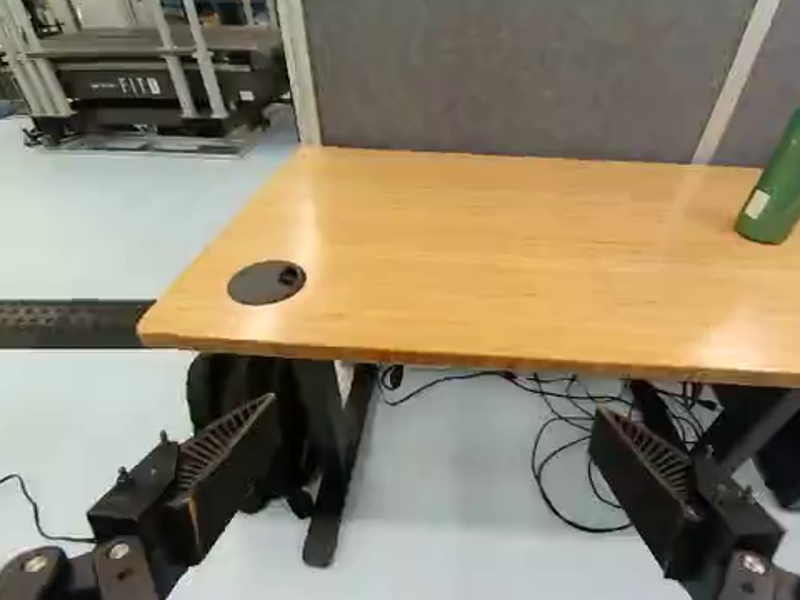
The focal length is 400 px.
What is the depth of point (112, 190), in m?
2.32
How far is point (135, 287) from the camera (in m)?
1.64
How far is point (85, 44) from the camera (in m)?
2.36
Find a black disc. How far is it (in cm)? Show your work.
Location: (269, 280)
Edges: (231, 294), (302, 270)
Size in pixels = √((302 - 231)² + (294 - 270)²) = 75 px
Physical size ≈ 8.7 cm
Depth = focal length · physical size / size in pixels = 400 · 8.7 / 75 = 46.4 cm
